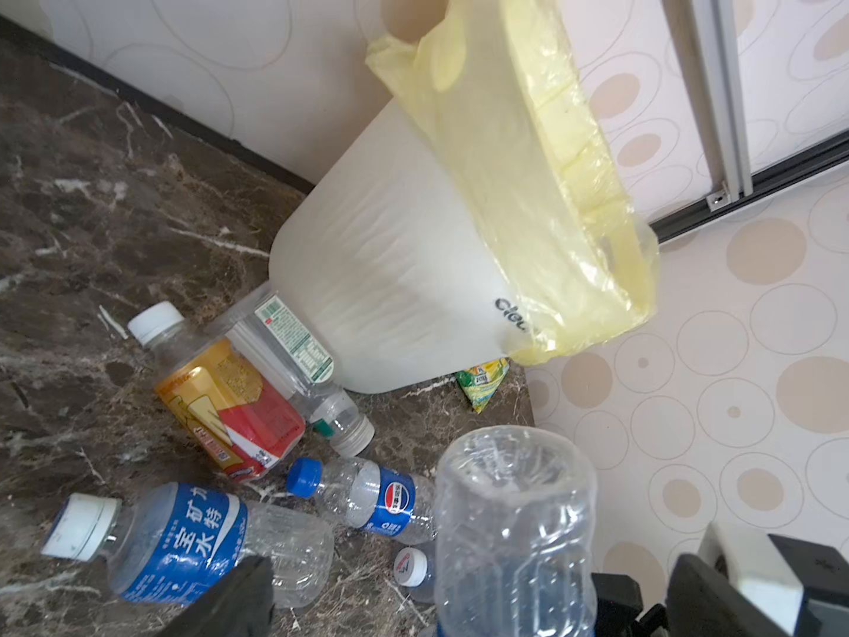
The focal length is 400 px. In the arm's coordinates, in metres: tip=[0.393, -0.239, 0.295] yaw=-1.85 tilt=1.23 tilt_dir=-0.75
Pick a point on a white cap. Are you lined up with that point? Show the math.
White cap: at (86, 517)
Spot straight below the gripper: (124, 596)
Offset right in the picture ≈ -0.030 m
Offset up in the picture ≈ 0.035 m
Picture right, in the arm's axes = (cos(yaw), sin(yaw)) = (cos(-1.85), sin(-1.85)) = (-0.276, -0.961)
Picture up, in the arm's axes = (-sin(yaw), cos(yaw)) = (0.961, -0.276)
Move = offset right · picture right + offset up · picture up = -0.030 · (-0.276, -0.961) + 0.035 · (0.961, -0.276) = (0.042, 0.019) m
Goal = tip + move = (0.393, -0.239) + (0.042, 0.019) = (0.435, -0.220) m
Distance to move = √(0.042² + 0.019²) = 0.046 m
Lined up (within 0.02 m)? 0.046 ≥ 0.02, so no
